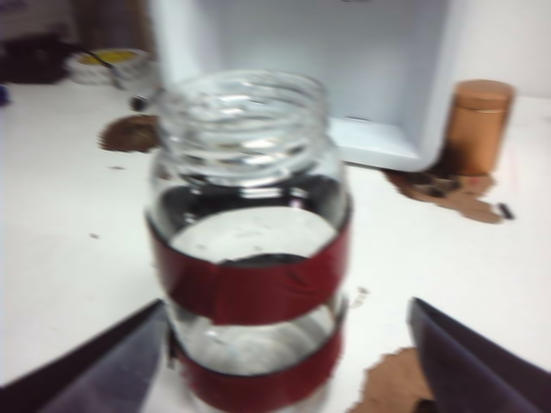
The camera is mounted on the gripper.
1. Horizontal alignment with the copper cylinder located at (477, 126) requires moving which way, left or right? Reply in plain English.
Right, judging by the image.
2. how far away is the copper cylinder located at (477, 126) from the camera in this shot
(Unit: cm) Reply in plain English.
It's about 30.5 centimeters away.
